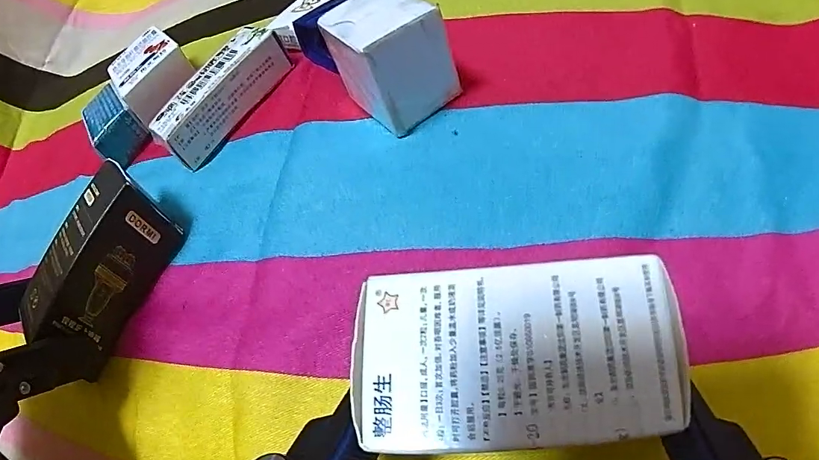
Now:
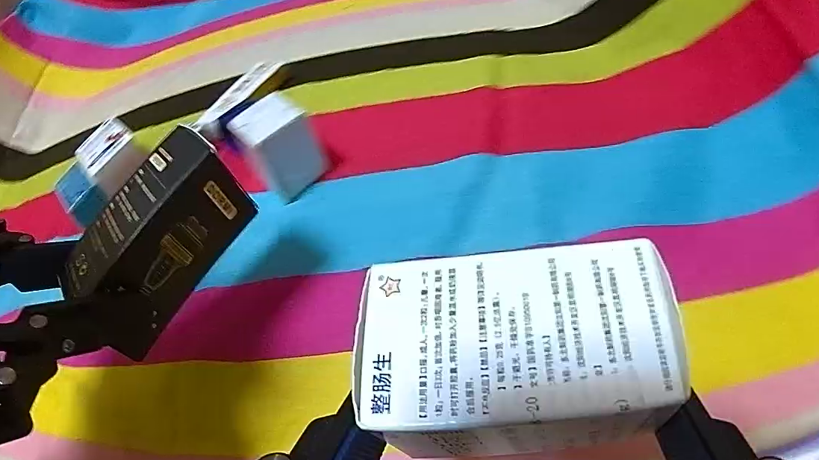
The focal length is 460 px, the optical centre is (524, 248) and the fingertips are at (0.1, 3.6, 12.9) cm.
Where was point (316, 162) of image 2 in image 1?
[446, 81]
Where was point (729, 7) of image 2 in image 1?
out of view
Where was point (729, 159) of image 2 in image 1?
out of view
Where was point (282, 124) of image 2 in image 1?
[399, 24]
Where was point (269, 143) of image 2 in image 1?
[377, 50]
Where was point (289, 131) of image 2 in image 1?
[406, 36]
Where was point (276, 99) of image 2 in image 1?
out of view
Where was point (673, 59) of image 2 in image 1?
out of view
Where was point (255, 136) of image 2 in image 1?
[357, 39]
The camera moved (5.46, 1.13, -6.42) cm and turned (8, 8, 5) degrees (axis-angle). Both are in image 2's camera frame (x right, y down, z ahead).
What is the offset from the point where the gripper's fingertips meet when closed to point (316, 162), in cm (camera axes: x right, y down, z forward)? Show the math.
In image 1: (446, 81)
Lens distortion: too large to triangulate
Depth ~ 22.9 cm
Right of the camera ~ -11.3 cm
Down from the camera ~ -4.7 cm
From the fingertips = (right, down, depth) - fingertips = (-11.3, -4.7, 22.9) - (0.1, 3.6, 12.9) = (-11.4, -8.3, 10.0) cm
Is that point where the fingertips would close? no
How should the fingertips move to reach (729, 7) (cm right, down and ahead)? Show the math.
In image 1: out of view, so can't triangulate
Depth ~ 25.2 cm
Right of the camera ~ 13.6 cm
Down from the camera ~ -16.0 cm
From the fingertips = (right, down, depth) - fingertips = (13.6, -16.0, 25.2) - (0.1, 3.6, 12.9) = (13.5, -19.6, 12.3) cm
Is that point where the fingertips would close? no
